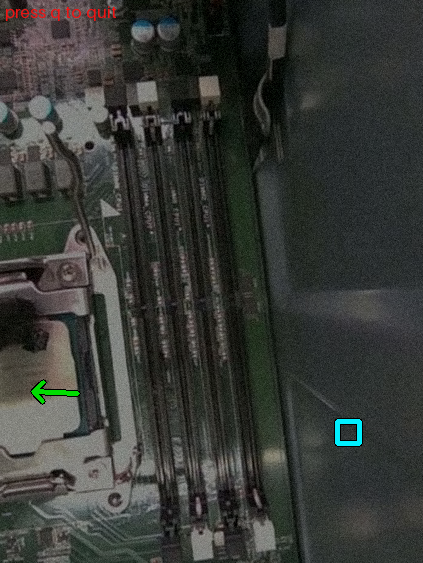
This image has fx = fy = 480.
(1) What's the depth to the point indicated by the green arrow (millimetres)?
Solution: 162
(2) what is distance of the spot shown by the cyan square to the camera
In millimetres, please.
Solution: 110
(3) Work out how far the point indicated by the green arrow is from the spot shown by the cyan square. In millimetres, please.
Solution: 106
